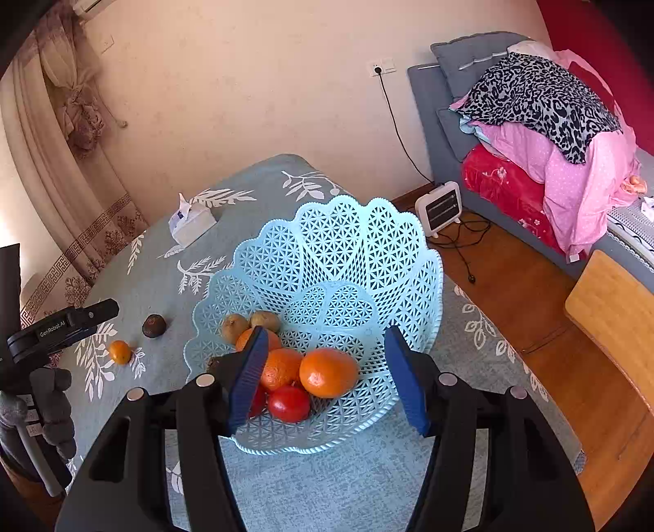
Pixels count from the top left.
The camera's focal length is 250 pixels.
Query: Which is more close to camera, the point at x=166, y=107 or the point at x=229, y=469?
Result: I'd say the point at x=229, y=469.
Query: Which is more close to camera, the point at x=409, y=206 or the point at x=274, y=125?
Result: I'd say the point at x=274, y=125.
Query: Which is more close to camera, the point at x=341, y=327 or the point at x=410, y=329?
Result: I'd say the point at x=410, y=329.
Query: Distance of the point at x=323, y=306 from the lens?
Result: 8.9 inches.
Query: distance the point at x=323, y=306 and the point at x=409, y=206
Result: 58.9 inches
